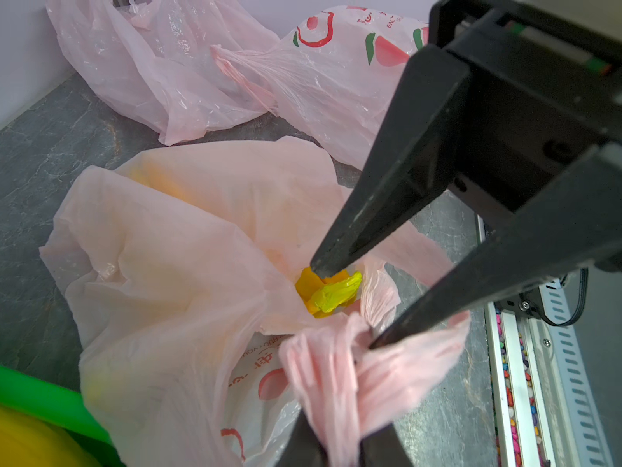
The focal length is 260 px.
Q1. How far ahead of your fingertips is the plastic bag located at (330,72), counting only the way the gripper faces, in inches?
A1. 13.7 inches.

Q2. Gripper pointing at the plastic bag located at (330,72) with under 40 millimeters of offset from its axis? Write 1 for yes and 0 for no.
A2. 0

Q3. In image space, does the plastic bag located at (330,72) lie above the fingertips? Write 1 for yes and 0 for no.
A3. 1.

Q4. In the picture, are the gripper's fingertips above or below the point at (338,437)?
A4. Above.

